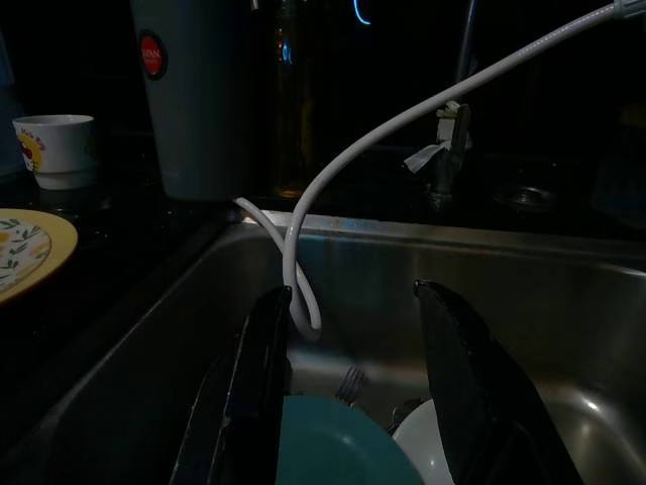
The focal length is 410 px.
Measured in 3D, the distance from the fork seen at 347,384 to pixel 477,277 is 205 mm.
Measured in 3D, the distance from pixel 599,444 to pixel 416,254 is 271 mm.
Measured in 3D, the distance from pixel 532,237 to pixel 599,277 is 76 mm.
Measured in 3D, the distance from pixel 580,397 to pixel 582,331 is 77 mm.
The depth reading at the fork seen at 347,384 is 508 mm.
